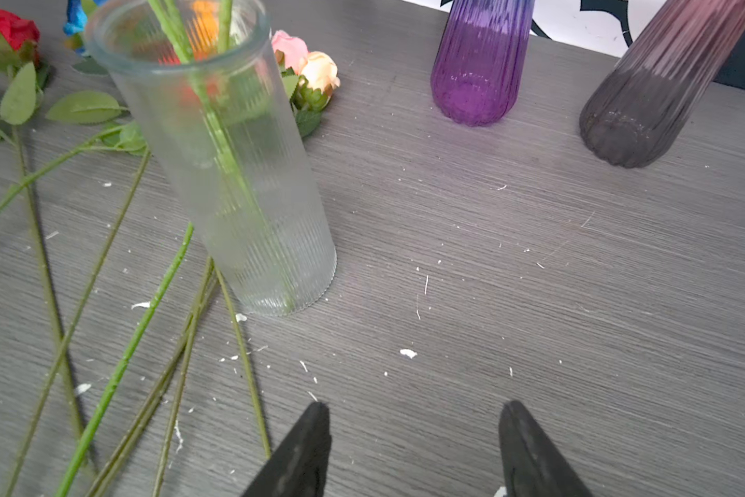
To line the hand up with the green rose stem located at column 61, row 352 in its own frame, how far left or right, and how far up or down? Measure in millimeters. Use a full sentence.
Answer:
To line the gripper up with the green rose stem located at column 61, row 352 in its own frame, it should move 257 millimeters to the left and 107 millimeters down.
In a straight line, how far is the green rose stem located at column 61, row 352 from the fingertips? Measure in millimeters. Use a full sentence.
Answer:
The gap from the gripper tips to the green rose stem located at column 61, row 352 is around 306 millimeters.
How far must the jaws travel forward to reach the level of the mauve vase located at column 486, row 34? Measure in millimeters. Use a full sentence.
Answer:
The forward distance from the fingertips along the gripper's pointing direction to the mauve vase located at column 486, row 34 is 321 millimeters.
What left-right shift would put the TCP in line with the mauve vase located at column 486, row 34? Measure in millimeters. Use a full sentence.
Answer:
The horizontal offset in the image from the tool tip to the mauve vase located at column 486, row 34 is 71 millimeters to the right.
